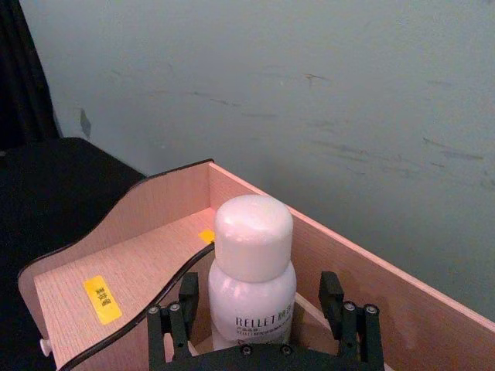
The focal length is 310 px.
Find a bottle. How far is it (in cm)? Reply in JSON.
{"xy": [251, 278], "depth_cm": 13.2}
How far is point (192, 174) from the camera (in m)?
0.31
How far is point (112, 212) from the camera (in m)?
0.27
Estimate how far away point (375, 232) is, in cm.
29.1
